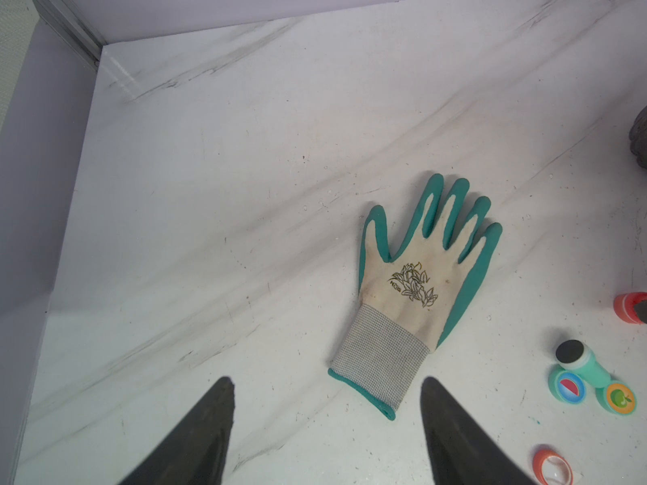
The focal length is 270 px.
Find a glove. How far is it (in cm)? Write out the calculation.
Position in the image: (418, 287)
Edges: (341, 380), (468, 182)
Apparent size = sqrt((468 - 341)^2 + (380 - 182)^2) = 235 px
Actual size: about 22.3 cm
Distance from the camera = focal length * actual size / apparent size = 270 * 22.3 / 235 = 25.6 cm
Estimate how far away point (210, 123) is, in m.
0.356
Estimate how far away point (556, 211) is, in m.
0.287
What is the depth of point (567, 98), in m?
0.322
